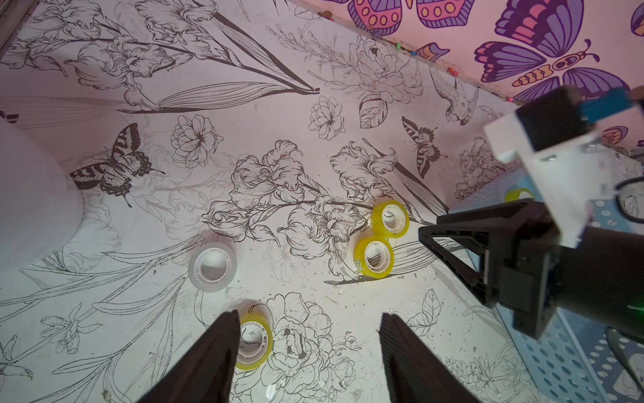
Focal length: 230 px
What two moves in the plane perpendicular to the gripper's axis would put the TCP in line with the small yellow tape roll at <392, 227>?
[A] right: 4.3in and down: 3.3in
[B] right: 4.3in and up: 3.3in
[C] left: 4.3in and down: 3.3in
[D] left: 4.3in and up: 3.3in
[A] right: 4.3in and down: 3.3in

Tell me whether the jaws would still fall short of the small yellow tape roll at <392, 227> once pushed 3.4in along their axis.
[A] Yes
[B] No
[A] Yes

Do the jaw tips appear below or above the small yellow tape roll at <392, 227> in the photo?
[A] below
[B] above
[A] below

